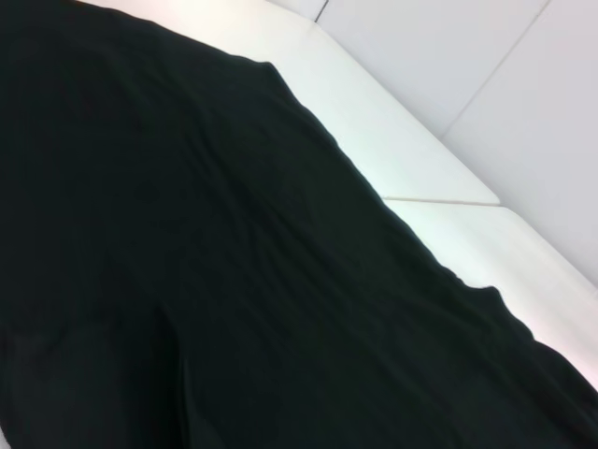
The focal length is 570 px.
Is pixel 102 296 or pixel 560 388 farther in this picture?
pixel 560 388

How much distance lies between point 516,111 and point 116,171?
29.69 inches

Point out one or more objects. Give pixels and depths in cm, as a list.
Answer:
- shirt [234, 282]: 41.1 cm

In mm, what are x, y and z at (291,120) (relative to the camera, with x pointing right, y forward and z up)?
(-2, 707, 134)

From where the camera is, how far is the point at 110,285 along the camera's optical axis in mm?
345

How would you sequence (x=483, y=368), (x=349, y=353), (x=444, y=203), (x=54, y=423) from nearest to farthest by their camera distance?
(x=54, y=423) < (x=349, y=353) < (x=483, y=368) < (x=444, y=203)

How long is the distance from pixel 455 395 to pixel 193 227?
243mm

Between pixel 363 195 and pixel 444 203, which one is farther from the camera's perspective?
pixel 444 203

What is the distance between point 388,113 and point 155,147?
59.3 cm

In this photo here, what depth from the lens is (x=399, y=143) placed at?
35.38 inches

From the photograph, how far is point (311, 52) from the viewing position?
102.6 centimetres

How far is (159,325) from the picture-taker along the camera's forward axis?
0.337m

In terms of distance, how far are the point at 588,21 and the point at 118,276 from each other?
85.9 cm

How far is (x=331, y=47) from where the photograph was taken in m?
1.142

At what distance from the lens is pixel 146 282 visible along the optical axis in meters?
0.362

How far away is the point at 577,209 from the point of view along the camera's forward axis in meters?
0.907

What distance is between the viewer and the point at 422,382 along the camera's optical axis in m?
0.442

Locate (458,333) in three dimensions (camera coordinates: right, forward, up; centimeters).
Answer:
(15.2, 52.4, -9.6)
